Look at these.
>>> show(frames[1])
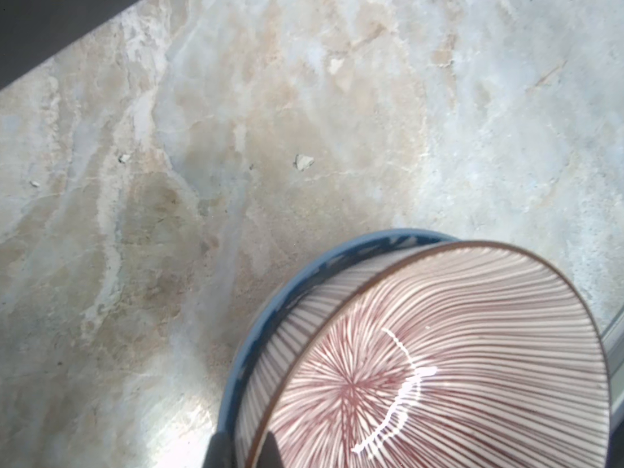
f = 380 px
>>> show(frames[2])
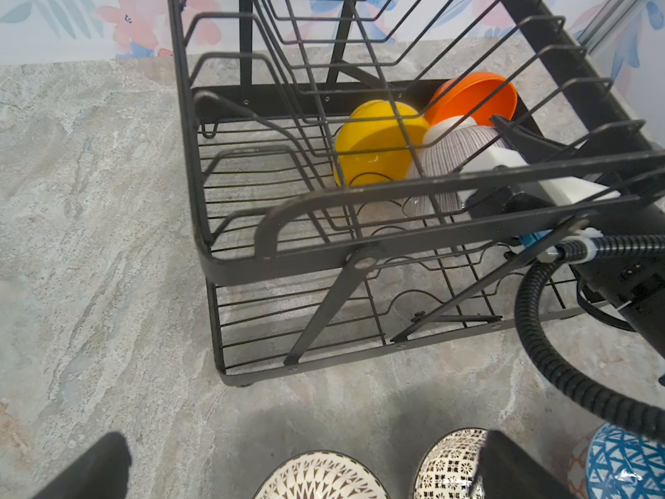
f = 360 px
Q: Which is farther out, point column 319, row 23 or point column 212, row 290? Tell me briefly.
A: Point column 319, row 23.
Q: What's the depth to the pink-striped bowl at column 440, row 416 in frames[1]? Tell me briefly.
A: Looks like 15.2 cm.
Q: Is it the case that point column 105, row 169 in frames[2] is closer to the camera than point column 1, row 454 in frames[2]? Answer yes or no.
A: no
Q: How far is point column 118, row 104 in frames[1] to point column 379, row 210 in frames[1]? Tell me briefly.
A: That's roughly 12.2 cm.
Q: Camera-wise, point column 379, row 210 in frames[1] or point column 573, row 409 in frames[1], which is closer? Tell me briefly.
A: Point column 573, row 409 in frames[1] is nearer.
